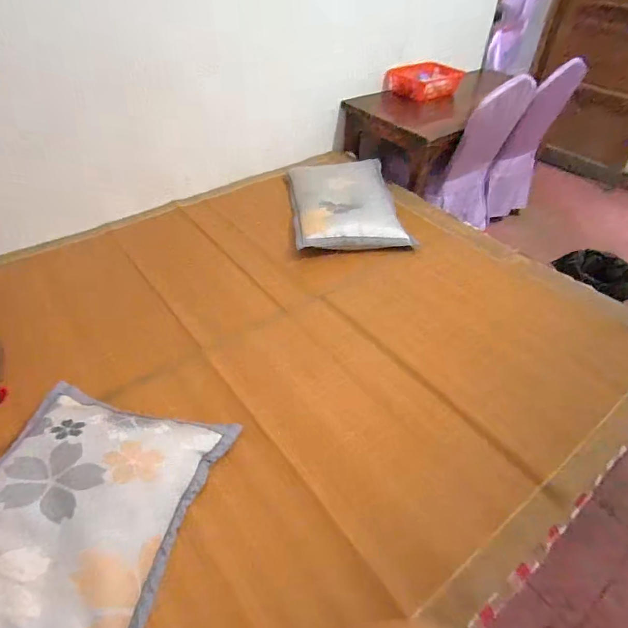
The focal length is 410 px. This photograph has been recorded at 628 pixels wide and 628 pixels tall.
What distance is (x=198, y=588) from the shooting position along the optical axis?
80.9cm

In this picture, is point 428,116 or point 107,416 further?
point 428,116

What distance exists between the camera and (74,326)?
1.301 metres

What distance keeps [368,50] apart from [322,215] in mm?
1095

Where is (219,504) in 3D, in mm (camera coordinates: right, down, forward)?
(-210, 423, 921)

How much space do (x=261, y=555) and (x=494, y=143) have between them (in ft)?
6.788

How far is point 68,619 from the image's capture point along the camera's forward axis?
2.308 ft

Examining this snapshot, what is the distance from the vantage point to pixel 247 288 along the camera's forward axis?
5.044 ft

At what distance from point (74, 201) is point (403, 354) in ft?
4.930

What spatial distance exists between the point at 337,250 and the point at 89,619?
4.289ft

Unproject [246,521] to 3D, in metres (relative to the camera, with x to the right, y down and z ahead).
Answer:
(-0.149, 0.461, 0.920)

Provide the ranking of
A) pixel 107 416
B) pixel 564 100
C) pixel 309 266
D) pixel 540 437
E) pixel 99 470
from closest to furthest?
pixel 99 470 < pixel 107 416 < pixel 540 437 < pixel 309 266 < pixel 564 100

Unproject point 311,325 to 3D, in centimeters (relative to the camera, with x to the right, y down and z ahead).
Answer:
(-0.8, 3.8, 141.2)

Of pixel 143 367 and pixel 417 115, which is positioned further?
pixel 417 115

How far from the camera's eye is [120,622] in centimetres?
73.3

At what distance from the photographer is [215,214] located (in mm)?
1766

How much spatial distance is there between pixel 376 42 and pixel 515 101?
0.772 meters

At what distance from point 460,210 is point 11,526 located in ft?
7.446

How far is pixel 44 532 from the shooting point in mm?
787

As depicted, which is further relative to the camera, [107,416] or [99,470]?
[107,416]

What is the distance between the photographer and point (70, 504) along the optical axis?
80.5 centimetres

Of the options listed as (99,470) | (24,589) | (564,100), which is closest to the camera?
(24,589)

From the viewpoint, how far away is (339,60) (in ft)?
7.171
